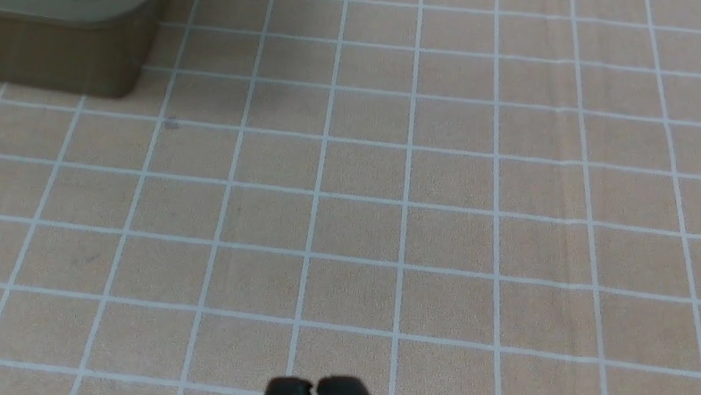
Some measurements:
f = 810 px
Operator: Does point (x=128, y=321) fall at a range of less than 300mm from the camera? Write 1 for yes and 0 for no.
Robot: 0
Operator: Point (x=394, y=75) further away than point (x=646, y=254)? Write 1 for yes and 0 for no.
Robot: 1
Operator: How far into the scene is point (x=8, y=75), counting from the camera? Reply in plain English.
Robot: Point (x=8, y=75) appears at a camera distance of 458mm.
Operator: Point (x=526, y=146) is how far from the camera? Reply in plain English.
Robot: Point (x=526, y=146) sits 468mm from the camera.
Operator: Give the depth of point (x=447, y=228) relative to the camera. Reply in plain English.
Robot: The camera sees point (x=447, y=228) at a depth of 430mm.
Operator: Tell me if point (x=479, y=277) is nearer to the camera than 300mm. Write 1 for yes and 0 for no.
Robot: 0
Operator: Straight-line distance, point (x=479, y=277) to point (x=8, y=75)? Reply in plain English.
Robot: Measured point to point, point (x=479, y=277) and point (x=8, y=75) are 288mm apart.
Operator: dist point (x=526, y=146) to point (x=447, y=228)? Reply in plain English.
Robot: Point (x=526, y=146) and point (x=447, y=228) are 76mm apart.
